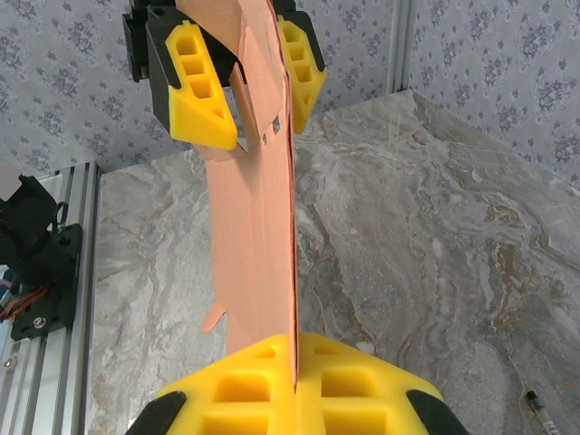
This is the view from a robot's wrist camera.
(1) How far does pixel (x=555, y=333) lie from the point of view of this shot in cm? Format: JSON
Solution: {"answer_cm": 37.2}
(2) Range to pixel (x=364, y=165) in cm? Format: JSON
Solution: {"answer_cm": 62.9}
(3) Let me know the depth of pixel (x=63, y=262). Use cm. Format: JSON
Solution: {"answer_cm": 49.1}
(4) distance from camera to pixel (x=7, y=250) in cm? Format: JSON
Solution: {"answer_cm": 41.3}
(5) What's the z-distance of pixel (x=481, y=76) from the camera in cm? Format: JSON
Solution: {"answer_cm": 65.4}
